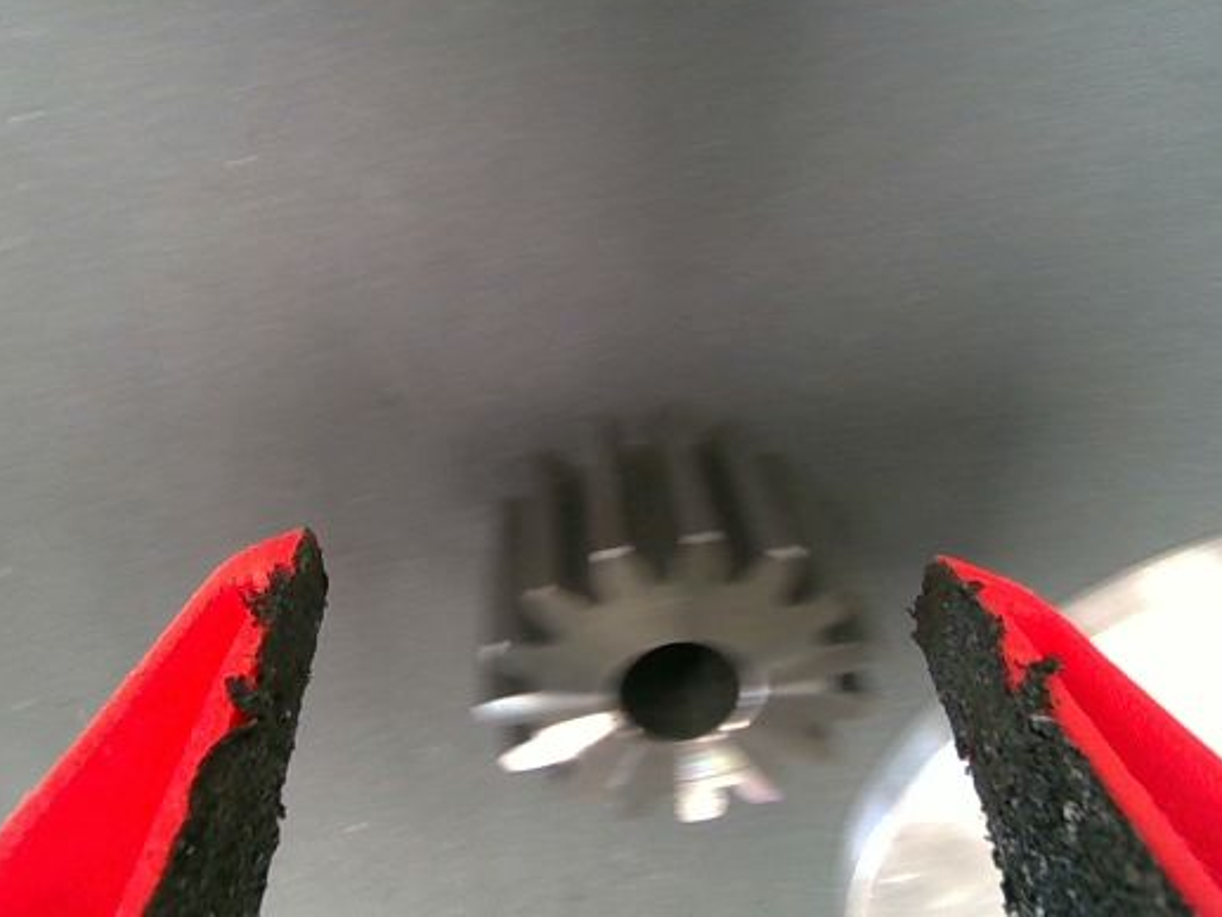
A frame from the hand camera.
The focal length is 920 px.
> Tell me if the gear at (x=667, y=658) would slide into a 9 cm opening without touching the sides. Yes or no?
yes
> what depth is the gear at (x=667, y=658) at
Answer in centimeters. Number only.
10
